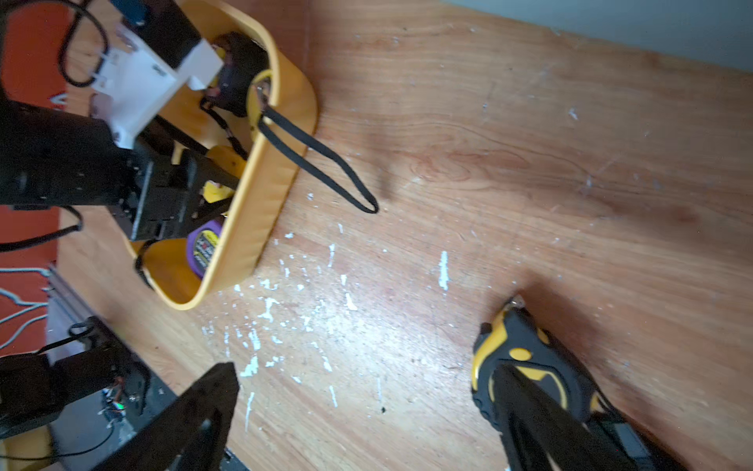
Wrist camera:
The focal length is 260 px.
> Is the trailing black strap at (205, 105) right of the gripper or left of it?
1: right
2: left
2
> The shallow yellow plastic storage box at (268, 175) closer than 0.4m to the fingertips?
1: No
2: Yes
2
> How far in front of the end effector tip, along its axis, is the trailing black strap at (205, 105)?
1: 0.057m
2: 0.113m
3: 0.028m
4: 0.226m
4
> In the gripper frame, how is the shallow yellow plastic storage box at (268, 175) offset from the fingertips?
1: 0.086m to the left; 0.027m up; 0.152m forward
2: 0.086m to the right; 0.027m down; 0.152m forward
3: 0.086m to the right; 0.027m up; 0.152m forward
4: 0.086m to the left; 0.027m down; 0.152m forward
1
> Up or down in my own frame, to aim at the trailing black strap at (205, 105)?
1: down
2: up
2
